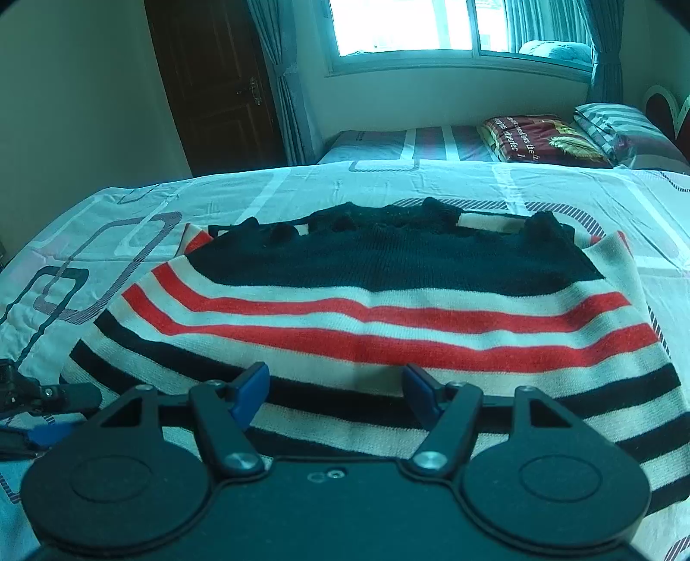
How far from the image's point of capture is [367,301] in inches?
8.35

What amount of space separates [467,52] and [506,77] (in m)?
0.249

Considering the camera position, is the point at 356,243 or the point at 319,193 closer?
the point at 356,243

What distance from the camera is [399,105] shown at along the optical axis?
1.555 meters

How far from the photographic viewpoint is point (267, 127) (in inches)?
71.81

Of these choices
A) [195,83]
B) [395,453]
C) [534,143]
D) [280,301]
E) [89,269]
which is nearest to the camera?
[395,453]

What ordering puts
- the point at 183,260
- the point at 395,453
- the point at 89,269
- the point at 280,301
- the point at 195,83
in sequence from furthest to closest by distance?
the point at 195,83, the point at 89,269, the point at 183,260, the point at 280,301, the point at 395,453

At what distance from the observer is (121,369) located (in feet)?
0.609

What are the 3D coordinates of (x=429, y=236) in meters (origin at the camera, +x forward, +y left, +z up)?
(0.282, -0.082, 0.053)

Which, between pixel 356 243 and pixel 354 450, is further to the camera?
pixel 356 243

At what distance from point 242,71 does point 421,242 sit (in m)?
2.002

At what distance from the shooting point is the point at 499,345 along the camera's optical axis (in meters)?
0.169

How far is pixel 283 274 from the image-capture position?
0.260 meters

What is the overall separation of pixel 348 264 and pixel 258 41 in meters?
1.966

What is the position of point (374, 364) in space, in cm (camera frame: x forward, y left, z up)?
(17.3, -1.9, -3.9)

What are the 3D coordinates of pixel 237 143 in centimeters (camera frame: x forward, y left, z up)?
(194.6, 69.8, 103.5)

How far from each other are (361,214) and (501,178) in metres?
0.213

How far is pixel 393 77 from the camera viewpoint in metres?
1.462

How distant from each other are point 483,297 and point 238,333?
0.538ft

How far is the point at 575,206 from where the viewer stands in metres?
0.299

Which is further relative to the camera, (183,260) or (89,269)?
(89,269)

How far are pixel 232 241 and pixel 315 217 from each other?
0.093 metres

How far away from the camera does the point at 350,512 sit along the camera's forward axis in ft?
0.147
